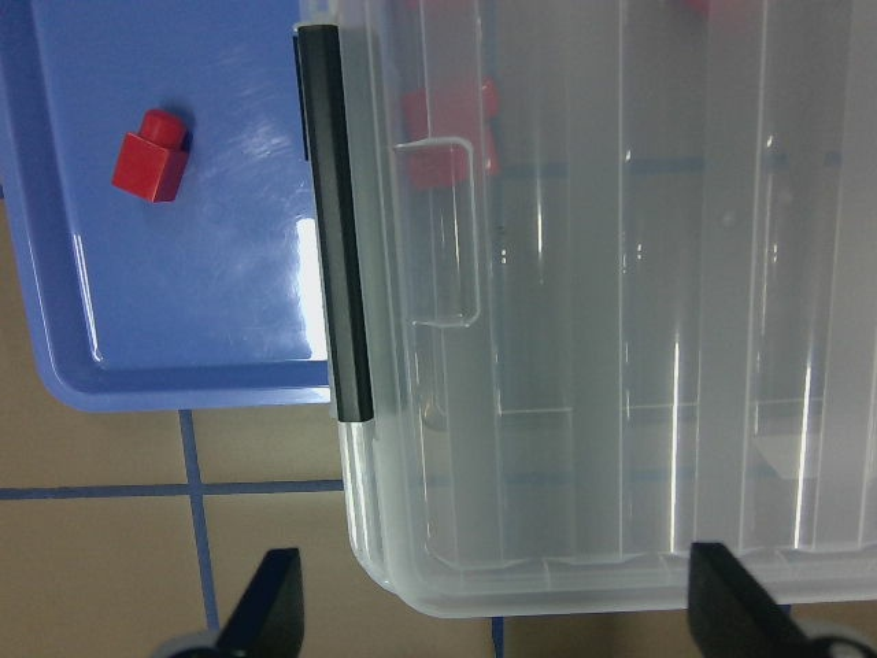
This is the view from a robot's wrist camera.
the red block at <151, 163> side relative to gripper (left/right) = left
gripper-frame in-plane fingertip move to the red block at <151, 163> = left: 8.1 in, up: 5.5 in
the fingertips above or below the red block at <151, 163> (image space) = below
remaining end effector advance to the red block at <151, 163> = 10.8 in
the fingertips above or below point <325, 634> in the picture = above
